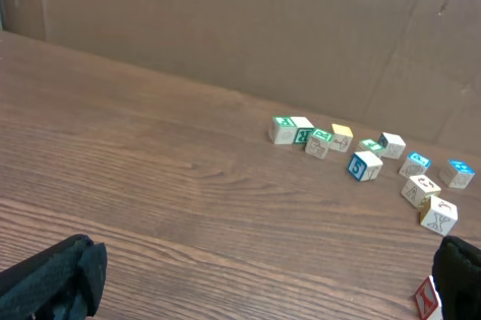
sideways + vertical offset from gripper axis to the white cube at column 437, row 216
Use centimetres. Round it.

Go 21 centimetres to the right and 18 centimetres down.

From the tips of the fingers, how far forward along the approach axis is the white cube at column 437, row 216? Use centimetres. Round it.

Around 24 centimetres forward.

